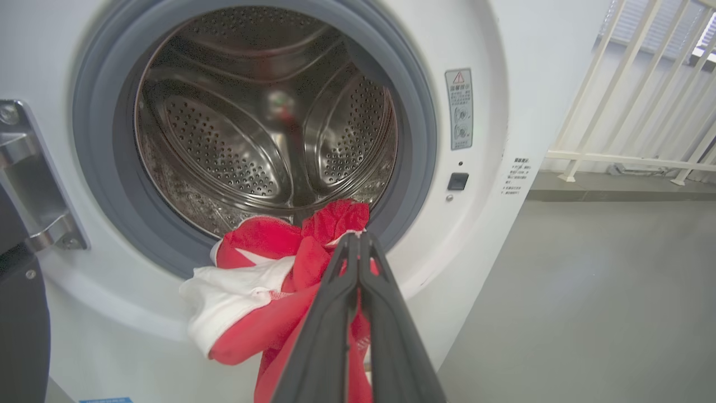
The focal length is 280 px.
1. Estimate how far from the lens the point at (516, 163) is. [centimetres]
About 29.8 centimetres
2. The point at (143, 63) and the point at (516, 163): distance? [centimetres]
About 36.3 centimetres
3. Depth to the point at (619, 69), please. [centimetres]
About 112.1 centimetres
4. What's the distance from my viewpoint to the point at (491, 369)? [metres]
About 0.584 metres
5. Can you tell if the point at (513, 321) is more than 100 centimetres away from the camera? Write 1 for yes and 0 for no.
0
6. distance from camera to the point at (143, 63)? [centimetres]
About 21.0 centimetres
